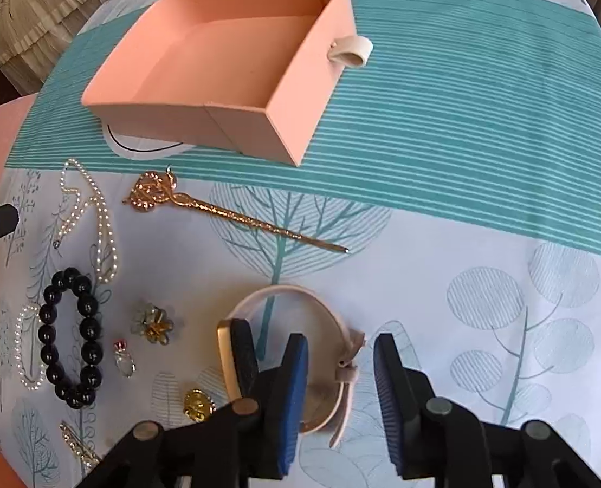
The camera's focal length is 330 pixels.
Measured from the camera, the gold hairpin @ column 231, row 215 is 0.171 m away.
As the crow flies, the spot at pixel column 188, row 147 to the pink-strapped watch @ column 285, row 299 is 0.120 m.
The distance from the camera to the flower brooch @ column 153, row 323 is 0.163 m.
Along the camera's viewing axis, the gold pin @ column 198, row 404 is 0.150 m out.
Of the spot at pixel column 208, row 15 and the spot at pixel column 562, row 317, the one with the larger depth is the spot at pixel column 208, row 15.
